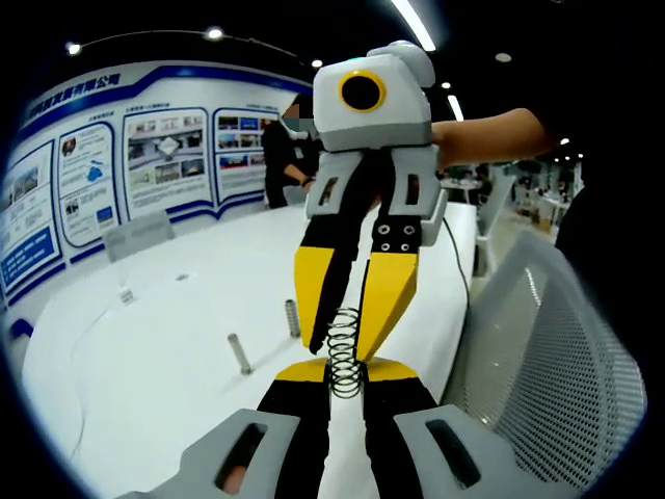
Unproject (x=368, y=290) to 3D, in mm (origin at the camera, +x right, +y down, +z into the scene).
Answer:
(12, 14, 86)

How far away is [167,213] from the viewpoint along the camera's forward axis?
5.300ft

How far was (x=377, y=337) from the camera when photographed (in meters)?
0.08

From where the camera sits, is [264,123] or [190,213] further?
[264,123]

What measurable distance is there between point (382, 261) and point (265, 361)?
9.09 inches

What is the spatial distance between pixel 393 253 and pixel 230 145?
8.332 feet

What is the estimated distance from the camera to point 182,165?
161.6cm

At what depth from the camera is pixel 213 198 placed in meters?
2.00

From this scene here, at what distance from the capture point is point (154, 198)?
1457mm

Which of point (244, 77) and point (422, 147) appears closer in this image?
point (422, 147)

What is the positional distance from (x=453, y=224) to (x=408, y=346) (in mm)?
764

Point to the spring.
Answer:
[345, 355]

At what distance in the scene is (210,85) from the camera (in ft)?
5.01

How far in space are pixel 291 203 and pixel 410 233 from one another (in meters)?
1.54

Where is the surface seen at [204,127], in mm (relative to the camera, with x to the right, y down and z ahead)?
(-1385, -1308, 1670)

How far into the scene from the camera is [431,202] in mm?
101

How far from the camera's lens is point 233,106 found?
184.6 cm

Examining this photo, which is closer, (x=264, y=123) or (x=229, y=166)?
(x=229, y=166)
